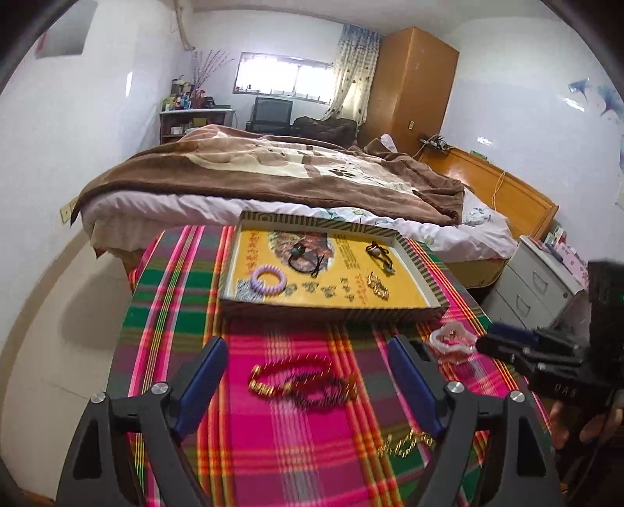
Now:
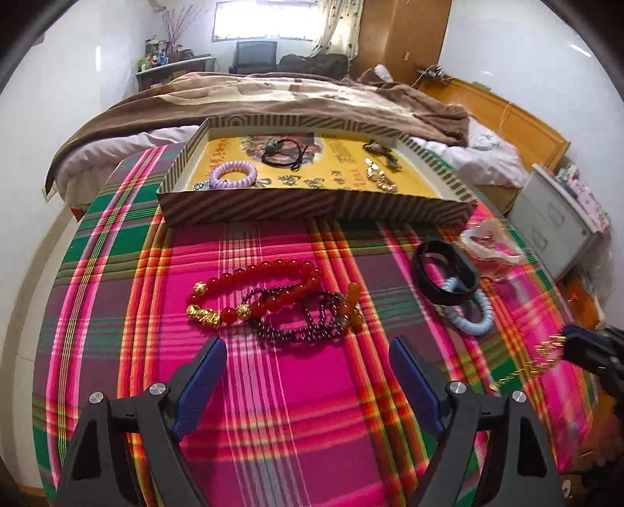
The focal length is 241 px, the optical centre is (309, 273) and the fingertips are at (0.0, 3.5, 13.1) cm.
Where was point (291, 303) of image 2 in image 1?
[315, 383]
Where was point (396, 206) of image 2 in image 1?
[386, 315]
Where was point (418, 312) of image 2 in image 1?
[393, 390]
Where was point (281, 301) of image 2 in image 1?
[309, 382]
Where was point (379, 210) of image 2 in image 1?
[373, 317]
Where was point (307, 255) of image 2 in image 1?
[323, 350]
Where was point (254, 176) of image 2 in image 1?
[284, 283]
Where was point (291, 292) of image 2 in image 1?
[315, 377]
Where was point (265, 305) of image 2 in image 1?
[300, 385]
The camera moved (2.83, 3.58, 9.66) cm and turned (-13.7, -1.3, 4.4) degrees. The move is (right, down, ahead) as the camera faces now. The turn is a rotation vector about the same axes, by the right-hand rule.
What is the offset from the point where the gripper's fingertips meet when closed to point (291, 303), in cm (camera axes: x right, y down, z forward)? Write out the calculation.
In image 1: (315, 383)
Lens distortion: small
Without the rotation = (315, 383) rotated by (13.7, 1.3, -4.4) degrees = (326, 318)
Shift in x = 326 - 291 = 35 px
Pixels from centre = 326 - 309 = 17 px
Depth = (focal length * move right - pixels from centre * move ahead) / shift = (241 * 2.83 - 17 * 9.66) / 35 = (682.03 - 164.22) / 35 = 517.81 / 35 = 14.8 cm
Right of the camera = (x - centre x) * depth / focal length = (291 - 309) * 14.8 / 241 = -1.1 cm
Down from the camera = (y - centre y) * depth / focal length = (303 - 273) * 14.8 / 241 = 1.8 cm
Offset = (right, down, depth) - fingertips = (-1.1, 1.8, 14.8) - (0.0, 3.5, 13.1) = (-1.1, -1.7, 1.7) cm
Between the fingers? no
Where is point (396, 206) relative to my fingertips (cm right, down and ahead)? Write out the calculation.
In image 1: (386, 315)
Lens distortion: too large to triangulate
Depth ≈ 20.4 cm
Right of the camera ≈ 8.0 cm
Down from the camera ≈ -6.1 cm
Offset = (right, down, depth) - fingertips = (8.0, -6.1, 20.4) - (0.0, 3.5, 13.1) = (8.0, -9.6, 7.3) cm
Between the fingers? no
